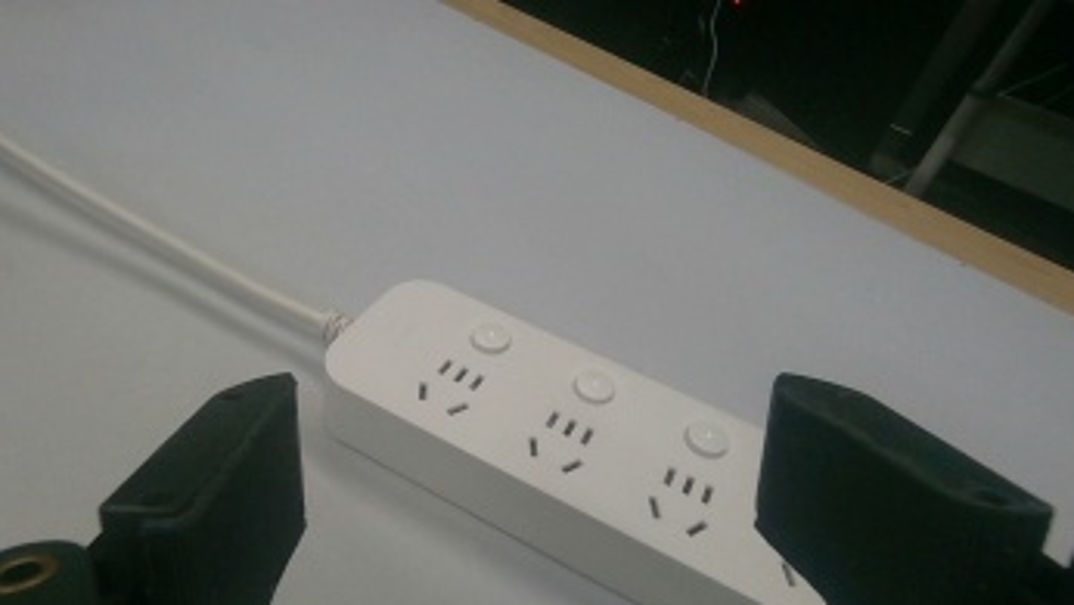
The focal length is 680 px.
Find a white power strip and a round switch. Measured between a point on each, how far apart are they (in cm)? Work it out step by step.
White power strip: at (585, 457), depth ≈ 21.5 cm
Round switch: at (706, 435), depth ≈ 22.4 cm
Offset in the image plane ≈ 4.3 cm
Depth offset = 22.4 - 21.5 = 0.9 cm
Straight-line distance = √(offset in the image plane² + depth offset²) = √(4.3² + 0.9²) = 4.4 cm
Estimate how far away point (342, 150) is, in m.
0.384
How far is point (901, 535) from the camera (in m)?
0.074
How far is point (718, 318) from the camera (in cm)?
32.1
